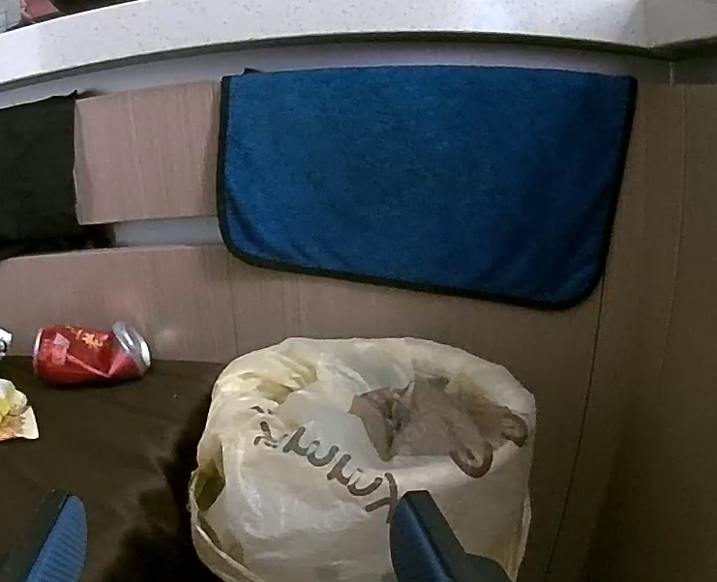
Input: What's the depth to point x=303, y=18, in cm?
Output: Its depth is about 46.8 cm.
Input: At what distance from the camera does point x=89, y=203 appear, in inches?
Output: The depth is 21.5 in.
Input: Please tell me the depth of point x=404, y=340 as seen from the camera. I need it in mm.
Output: Approximately 541 mm.
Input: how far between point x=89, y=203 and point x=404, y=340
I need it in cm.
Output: I get 33.4 cm.
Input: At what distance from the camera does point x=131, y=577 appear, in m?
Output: Point x=131, y=577 sits about 0.305 m away.
